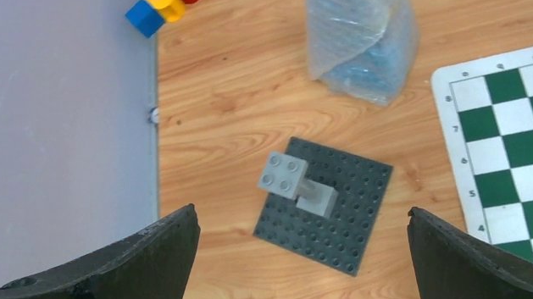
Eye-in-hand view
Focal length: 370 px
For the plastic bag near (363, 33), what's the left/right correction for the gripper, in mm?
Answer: Right by 55 mm.
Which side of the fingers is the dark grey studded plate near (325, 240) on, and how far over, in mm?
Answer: Right by 22 mm.
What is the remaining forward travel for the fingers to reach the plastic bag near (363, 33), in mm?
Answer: 239 mm.
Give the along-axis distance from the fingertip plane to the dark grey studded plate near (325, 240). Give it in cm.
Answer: 11.4 cm.
